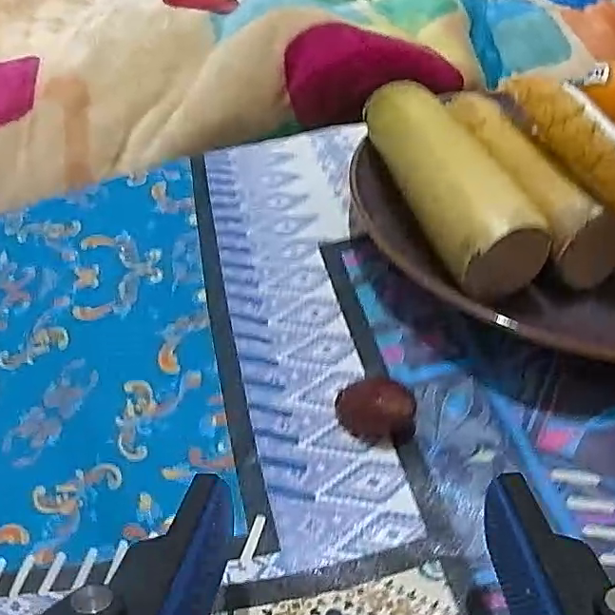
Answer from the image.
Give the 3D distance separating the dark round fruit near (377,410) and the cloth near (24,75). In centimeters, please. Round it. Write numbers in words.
forty-six centimetres

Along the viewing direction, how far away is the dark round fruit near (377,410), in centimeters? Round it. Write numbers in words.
seventeen centimetres

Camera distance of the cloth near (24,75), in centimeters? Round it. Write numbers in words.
forty-one centimetres

